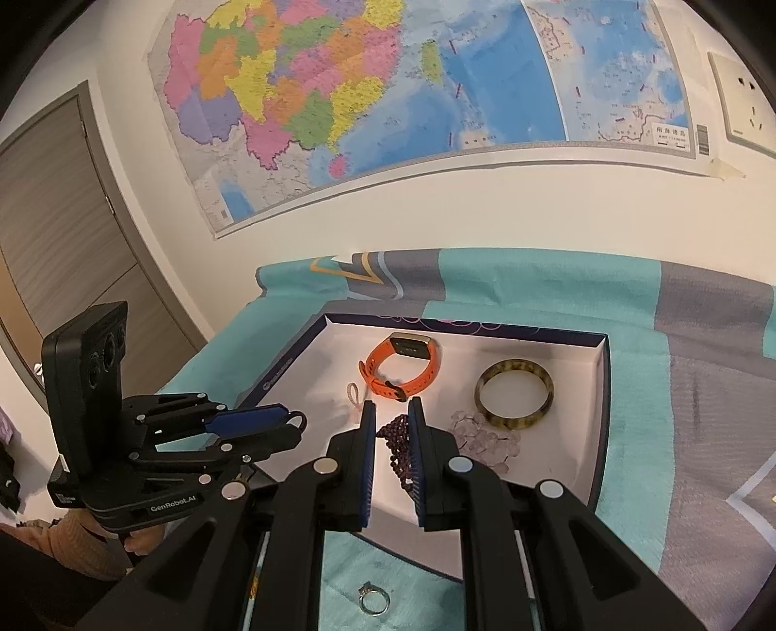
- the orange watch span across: 0.068 meters
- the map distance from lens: 0.296 meters
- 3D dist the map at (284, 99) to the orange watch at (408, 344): 0.373 meters
